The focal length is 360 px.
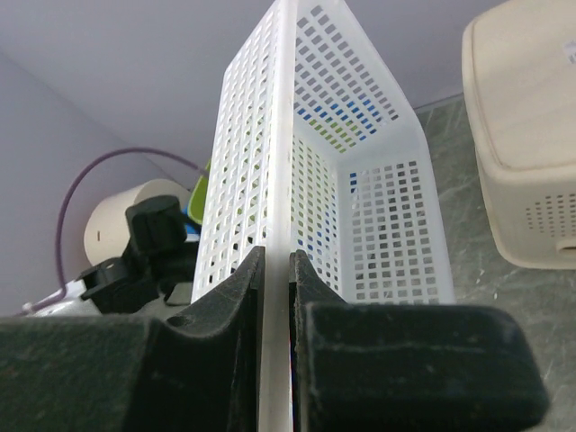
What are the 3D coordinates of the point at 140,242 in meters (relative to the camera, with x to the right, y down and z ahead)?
(-0.198, 0.037, 0.454)

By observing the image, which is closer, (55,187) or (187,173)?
(55,187)

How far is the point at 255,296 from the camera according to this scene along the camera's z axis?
92 mm

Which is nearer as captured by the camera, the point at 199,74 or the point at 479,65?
the point at 479,65

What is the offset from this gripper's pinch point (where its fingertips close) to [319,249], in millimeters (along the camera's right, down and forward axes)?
(26, 17, 180)

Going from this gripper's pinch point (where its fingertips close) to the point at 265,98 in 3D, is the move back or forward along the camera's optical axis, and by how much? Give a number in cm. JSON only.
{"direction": "forward", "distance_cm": 5.3}

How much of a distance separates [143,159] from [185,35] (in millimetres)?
476

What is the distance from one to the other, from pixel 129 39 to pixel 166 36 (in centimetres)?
8.9

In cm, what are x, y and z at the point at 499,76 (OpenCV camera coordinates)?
(26.6, -17.8, 45.6)

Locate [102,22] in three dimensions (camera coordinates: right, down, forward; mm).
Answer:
(-399, -395, 725)

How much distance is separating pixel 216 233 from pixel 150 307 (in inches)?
13.19

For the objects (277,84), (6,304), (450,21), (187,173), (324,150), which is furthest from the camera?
(187,173)

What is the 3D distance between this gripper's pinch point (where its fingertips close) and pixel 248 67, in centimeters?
15.9

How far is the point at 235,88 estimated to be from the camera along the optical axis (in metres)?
0.263

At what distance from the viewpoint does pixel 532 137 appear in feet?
1.264

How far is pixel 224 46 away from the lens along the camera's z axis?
0.732 metres

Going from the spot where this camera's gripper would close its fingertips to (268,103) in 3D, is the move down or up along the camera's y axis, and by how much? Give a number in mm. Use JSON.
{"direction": "up", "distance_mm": 77}

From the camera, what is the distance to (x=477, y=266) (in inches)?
21.15

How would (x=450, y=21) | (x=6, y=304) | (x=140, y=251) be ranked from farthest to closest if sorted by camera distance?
(x=6, y=304) → (x=450, y=21) → (x=140, y=251)

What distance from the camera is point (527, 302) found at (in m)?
0.476

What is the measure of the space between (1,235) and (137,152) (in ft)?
1.389

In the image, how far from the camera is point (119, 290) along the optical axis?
0.455m

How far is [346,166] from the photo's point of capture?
15.60 inches

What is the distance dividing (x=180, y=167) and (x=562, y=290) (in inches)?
39.26

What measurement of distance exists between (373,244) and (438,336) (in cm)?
31.7

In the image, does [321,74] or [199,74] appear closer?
[321,74]

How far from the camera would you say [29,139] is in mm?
827
